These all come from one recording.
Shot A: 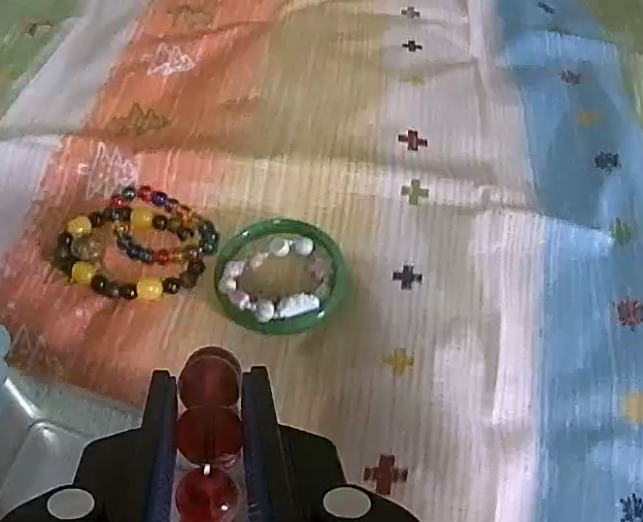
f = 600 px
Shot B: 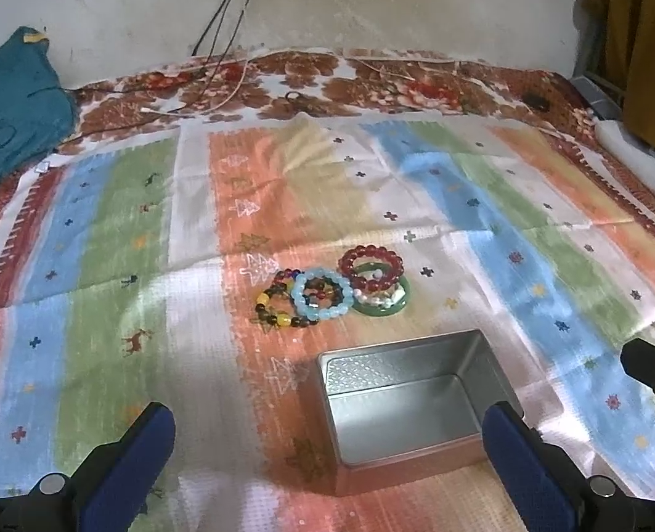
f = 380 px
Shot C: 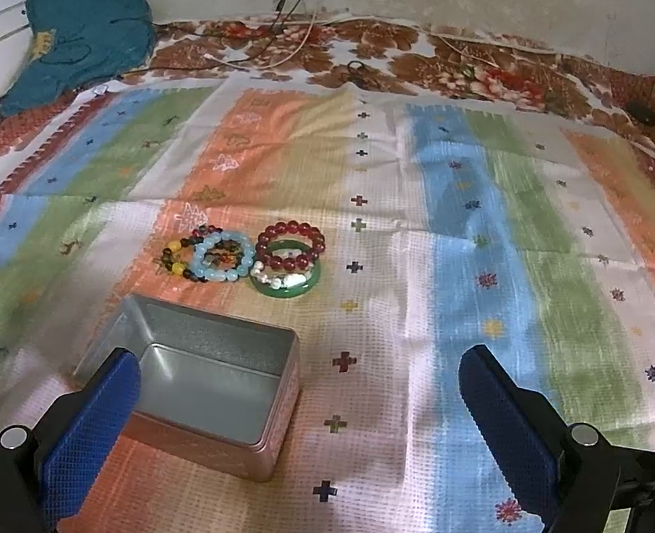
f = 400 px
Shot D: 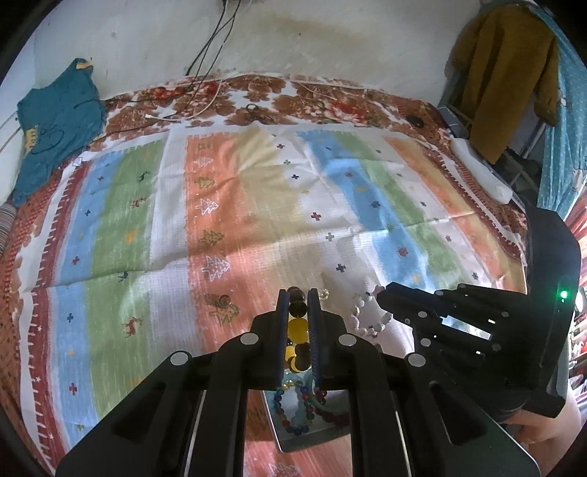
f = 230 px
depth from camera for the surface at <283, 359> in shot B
13.4 inches
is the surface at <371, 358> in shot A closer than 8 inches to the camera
no
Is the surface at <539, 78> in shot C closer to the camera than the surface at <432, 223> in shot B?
no
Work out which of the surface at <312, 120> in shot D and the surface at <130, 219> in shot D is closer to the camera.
the surface at <130, 219> in shot D
